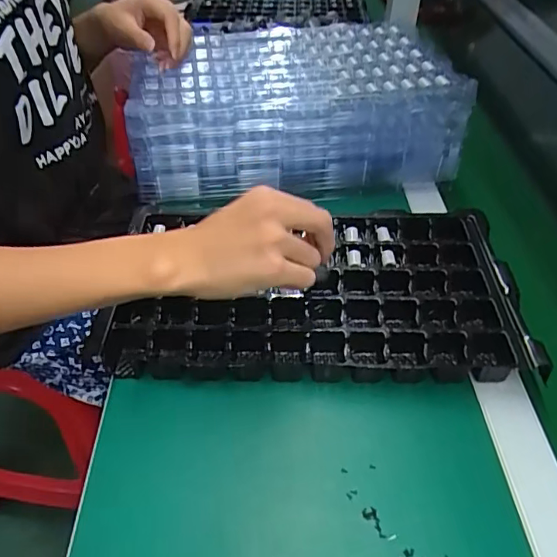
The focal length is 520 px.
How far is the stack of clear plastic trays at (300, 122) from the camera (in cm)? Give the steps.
Endpoints: (125, 120), (475, 102)
True size: about 44.7 cm
Size in pixels = sqrt((475 - 125)^2 + (120 - 102)^2) = 350 px
Distance from the camera = focal length * true size / size in pixels = 520 * 44.7 / 350 = 66.4 cm
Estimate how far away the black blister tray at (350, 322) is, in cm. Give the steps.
Endpoints: (85, 348), (545, 348)
True size: about 43.3 cm
Size in pixels = 545 - 85 = 460 px
Distance from the camera = focal length * true size / size in pixels = 520 * 43.3 / 460 = 48.9 cm
